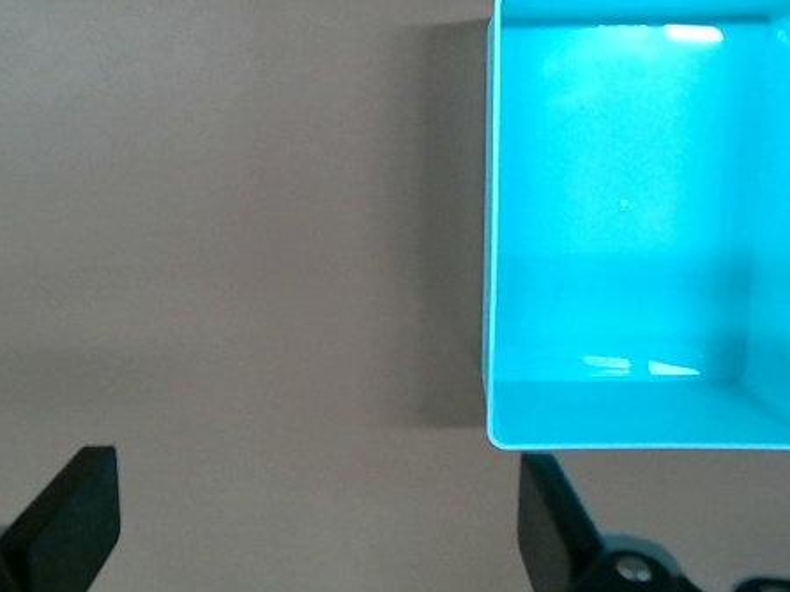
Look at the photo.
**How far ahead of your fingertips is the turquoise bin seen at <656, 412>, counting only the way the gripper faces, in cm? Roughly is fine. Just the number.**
35

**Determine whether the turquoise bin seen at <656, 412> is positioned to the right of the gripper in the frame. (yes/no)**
Yes

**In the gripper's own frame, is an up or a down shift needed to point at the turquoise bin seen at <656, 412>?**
down

